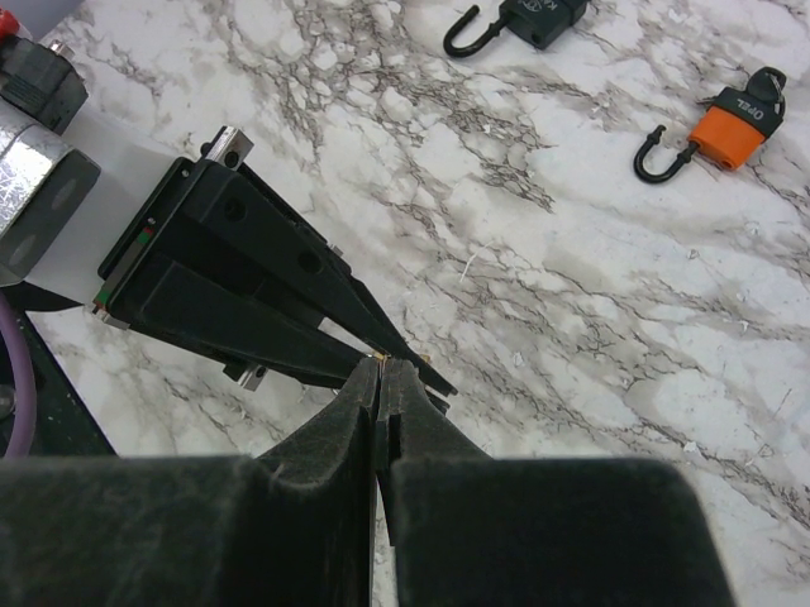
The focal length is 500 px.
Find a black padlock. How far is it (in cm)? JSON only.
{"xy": [538, 22], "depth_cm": 40.1}
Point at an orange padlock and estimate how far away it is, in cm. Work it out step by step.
Position in the image: (741, 119)
Edge pixels: (705, 114), (735, 168)
Apparent size = √((735 − 705)² + (168 − 114)²) = 62 px
Actual size ≈ 4.5 cm
Depth = focal length × actual size ÷ apparent size = 500 × 4.5 ÷ 62 = 36.3 cm
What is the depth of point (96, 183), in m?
0.154
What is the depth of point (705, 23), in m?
0.399
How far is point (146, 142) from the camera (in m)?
0.161
